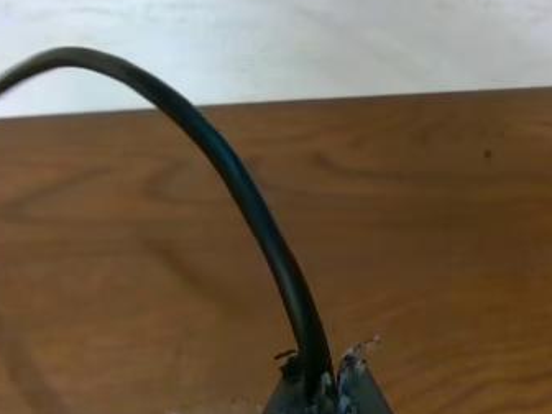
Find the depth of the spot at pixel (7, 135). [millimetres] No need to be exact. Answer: 564
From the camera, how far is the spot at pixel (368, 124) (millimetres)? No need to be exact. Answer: 569
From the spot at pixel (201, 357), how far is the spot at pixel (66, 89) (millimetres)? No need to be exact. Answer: 291
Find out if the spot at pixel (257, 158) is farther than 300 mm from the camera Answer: Yes
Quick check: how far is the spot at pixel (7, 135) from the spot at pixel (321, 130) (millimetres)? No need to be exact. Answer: 322
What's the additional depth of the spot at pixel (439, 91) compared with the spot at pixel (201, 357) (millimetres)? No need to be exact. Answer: 110
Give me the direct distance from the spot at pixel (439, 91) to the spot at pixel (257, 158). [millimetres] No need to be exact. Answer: 218
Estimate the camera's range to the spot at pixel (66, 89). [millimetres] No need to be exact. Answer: 537
